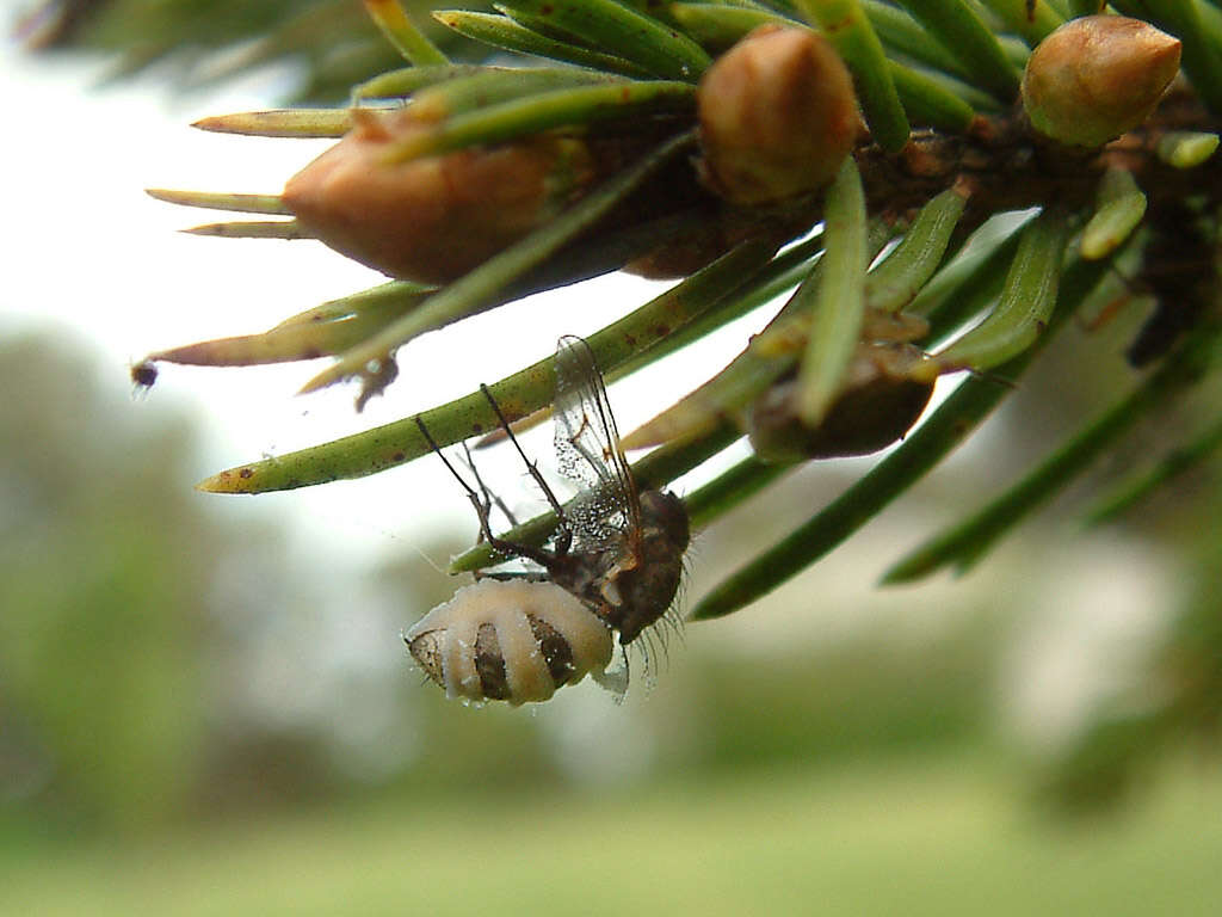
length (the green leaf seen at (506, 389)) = 0.6 in
